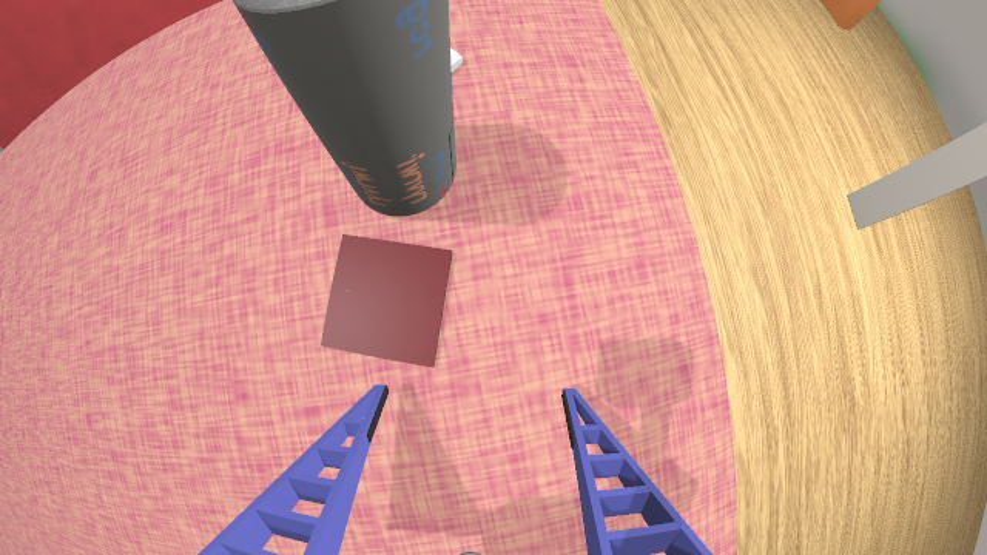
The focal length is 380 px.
What's the approach distance from the fingertips to the spot at pixel column 697, row 298? In inches, please. -> 1.9
Would the gripper still be short of the tile after advancing 2 inches in the direction it points? (yes/no) -> no
fingertips to the spot at pixel column 310, row 284, forward component along the gripper's axis only? In inches, please. -> 1.5
Robot, how far are your fingertips from the spot at pixel column 88, row 327? In inches, please. -> 10.6
